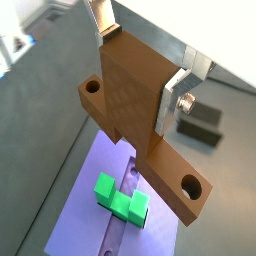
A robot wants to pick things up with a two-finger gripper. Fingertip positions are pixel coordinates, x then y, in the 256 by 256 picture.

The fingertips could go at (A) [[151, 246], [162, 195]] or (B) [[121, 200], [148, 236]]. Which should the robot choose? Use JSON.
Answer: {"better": "B", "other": "misses"}

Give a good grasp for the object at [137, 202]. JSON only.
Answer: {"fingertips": [[101, 210], [121, 187]]}

